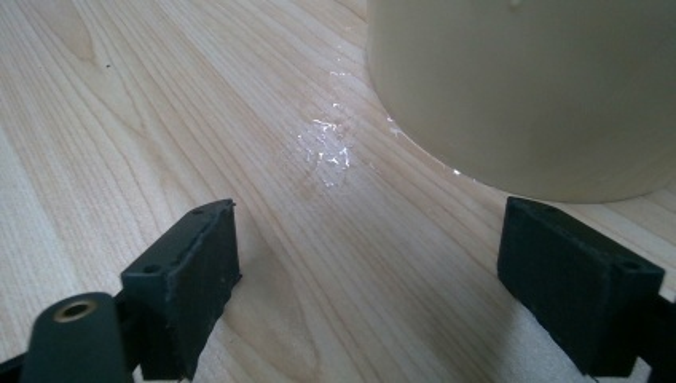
Prompt: Does the point at (428, 110) or the point at (152, 93) sit farther from the camera?
[1] the point at (428, 110)
[2] the point at (152, 93)
Response: [2] the point at (152, 93)

Prompt: How far off is the point at (174, 125) from whoever took this picture?
[1] 243 mm
[2] 130 mm
Response: [2] 130 mm

Prompt: Is the gap between the camera and the point at (380, 40) smaller than 200 mm?
[1] No
[2] Yes
Response: [2] Yes

Prompt: What's the length of the vector from the point at (152, 93) to the point at (380, 40)?
[1] 24 mm
[2] 92 mm
[3] 47 mm
Response: [2] 92 mm

Prompt: How much distance separates the camera from the point at (515, 262)?
[1] 169 mm
[2] 83 mm
Response: [2] 83 mm

Prompt: Can you measure the point at (174, 125) to the point at (413, 128)?
[1] 132 mm
[2] 88 mm
Response: [2] 88 mm

Prompt: Please give distance of the point at (428, 110) from the point at (606, 225).
[1] 44 mm
[2] 103 mm
[3] 67 mm
Response: [3] 67 mm

Prompt: Depth estimate for the point at (606, 225), please.
[1] 77 mm
[2] 54 mm
[3] 109 mm
Response: [3] 109 mm

